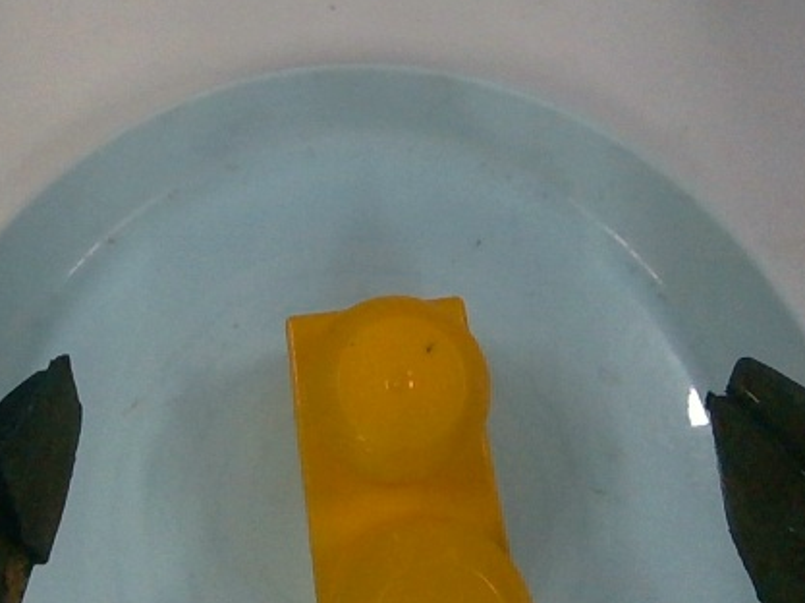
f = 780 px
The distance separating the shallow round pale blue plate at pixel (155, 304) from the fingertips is 3.1 inches.
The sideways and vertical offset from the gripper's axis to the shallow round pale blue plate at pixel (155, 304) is 1.7 inches to the left and 1.1 inches down.
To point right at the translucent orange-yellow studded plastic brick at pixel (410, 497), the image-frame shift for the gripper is down.
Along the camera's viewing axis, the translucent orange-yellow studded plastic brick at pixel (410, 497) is 4.3 inches out.
